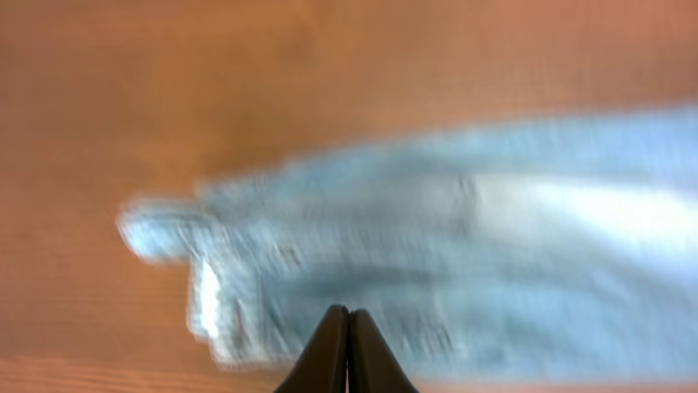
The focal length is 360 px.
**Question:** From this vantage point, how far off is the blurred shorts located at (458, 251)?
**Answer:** About 0.297m.

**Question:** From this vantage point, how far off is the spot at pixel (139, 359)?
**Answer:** About 0.330m.

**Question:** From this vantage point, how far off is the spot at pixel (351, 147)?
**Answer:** About 0.326m.

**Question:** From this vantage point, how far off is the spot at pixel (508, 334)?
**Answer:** About 0.281m.

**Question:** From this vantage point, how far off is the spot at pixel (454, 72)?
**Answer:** About 0.320m.

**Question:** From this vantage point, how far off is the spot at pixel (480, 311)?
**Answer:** About 0.288m.

